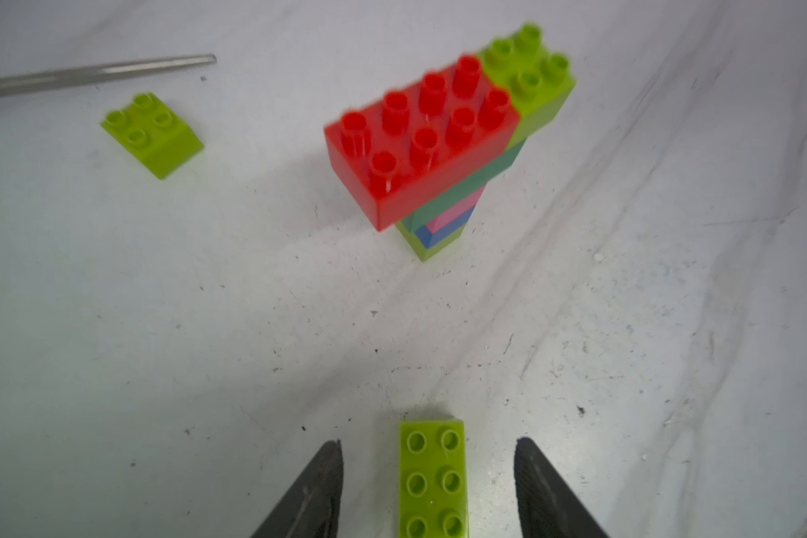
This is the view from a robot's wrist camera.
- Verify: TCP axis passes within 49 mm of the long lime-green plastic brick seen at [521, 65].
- Nope
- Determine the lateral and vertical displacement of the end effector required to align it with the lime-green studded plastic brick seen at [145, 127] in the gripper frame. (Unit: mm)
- Move the gripper 139 mm to the left and 81 mm up.
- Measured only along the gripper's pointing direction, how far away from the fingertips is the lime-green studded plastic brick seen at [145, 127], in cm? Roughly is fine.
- I'd say 11 cm.
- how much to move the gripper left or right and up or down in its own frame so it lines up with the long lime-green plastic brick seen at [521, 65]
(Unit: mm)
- The alignment correction needed for the long lime-green plastic brick seen at [521, 65] in the tool frame is 33 mm to the right and 101 mm up.
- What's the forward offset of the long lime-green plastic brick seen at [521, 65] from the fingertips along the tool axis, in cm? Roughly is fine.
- Around 6 cm forward.
